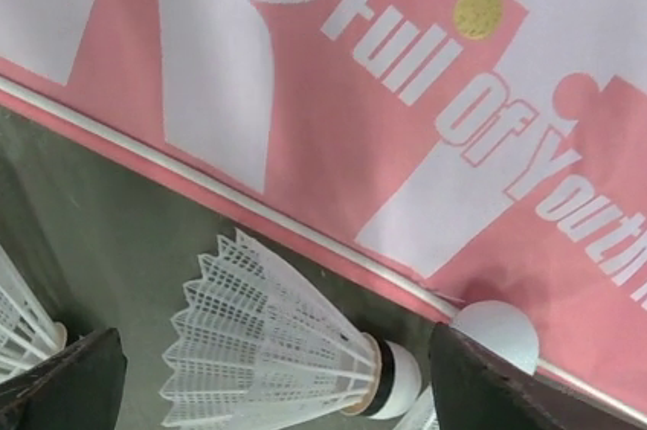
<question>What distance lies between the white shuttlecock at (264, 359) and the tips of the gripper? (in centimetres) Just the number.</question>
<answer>1.1</answer>
